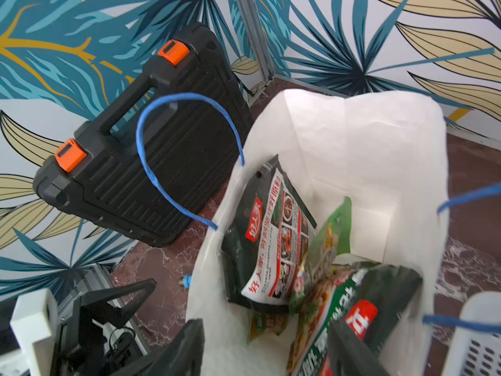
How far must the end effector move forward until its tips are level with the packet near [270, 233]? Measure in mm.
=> approx. 197 millimeters
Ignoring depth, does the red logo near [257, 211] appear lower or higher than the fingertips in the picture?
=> higher
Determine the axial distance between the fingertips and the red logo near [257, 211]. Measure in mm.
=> approx. 181 millimeters
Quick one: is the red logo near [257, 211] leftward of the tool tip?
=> yep
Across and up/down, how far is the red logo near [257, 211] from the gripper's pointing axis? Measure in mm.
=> 10 millimeters to the left, 48 millimeters down
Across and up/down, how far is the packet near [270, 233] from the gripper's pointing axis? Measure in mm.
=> 7 millimeters to the right, 87 millimeters down
